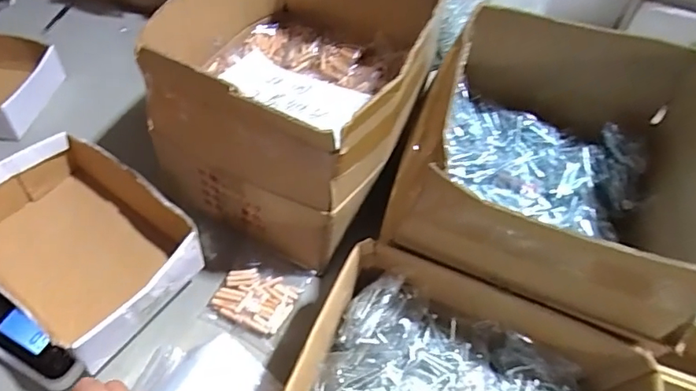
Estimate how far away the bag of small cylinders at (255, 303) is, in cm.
56.5
